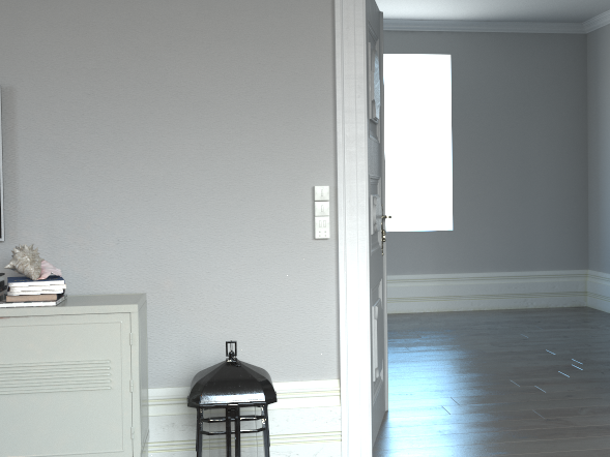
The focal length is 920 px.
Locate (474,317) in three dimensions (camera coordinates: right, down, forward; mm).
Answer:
(1519, 802, 8133)

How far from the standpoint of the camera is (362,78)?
380 centimetres

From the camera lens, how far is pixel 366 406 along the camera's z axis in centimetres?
385

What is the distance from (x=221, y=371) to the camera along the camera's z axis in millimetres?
3333

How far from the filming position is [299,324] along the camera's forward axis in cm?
383

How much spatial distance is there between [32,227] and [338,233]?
3.97 ft

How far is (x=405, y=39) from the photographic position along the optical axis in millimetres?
8534

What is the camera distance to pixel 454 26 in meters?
8.54

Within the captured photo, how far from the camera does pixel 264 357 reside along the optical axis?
3821mm

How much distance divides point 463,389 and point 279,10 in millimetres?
2527

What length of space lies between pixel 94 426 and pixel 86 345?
0.92ft

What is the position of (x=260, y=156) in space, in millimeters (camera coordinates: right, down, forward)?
(-180, -295, 3789)

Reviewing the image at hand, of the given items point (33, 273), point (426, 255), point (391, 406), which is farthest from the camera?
point (426, 255)

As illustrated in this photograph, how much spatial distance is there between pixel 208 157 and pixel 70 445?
123 centimetres

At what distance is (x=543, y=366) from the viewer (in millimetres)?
5807

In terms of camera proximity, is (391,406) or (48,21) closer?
(48,21)

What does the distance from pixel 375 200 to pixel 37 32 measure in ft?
5.26

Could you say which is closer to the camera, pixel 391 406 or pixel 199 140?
pixel 199 140

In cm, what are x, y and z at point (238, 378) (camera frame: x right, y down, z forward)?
(-23, 54, 330)

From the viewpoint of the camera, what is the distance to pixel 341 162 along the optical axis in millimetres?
3778

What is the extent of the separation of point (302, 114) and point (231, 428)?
4.29ft

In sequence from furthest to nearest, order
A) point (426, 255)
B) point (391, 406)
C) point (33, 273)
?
point (426, 255) > point (391, 406) > point (33, 273)
